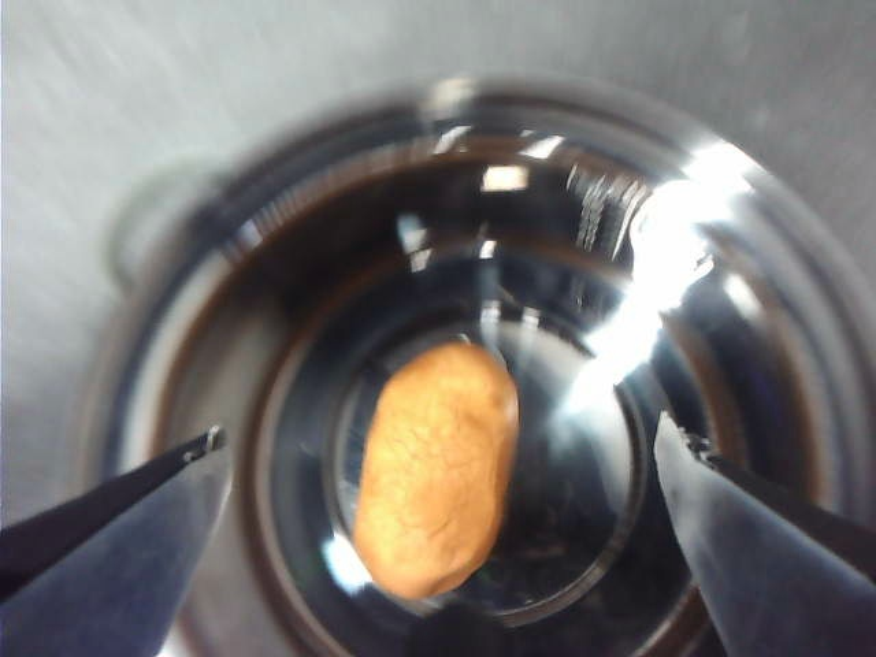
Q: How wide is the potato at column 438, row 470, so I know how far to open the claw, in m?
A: 0.050 m
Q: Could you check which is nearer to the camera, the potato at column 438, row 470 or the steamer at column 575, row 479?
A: The potato
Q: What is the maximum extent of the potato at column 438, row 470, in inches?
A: 3.5 in
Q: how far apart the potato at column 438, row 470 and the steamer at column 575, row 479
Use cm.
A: 9.3 cm
